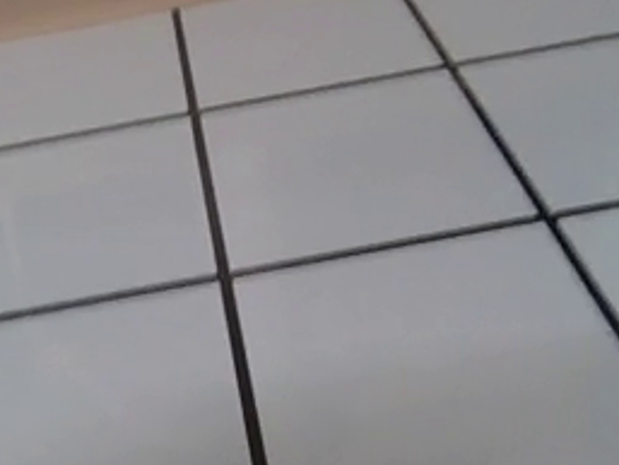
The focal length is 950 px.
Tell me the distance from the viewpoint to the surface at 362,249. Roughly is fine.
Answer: About 29 centimeters.
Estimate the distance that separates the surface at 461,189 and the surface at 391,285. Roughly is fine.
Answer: 5 centimeters
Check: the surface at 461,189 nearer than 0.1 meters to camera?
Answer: nope
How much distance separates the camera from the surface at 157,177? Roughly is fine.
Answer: Somewhere near 34 centimeters.
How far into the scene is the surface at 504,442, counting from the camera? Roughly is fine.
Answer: About 23 centimeters from the camera.
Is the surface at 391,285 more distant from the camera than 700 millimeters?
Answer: nope
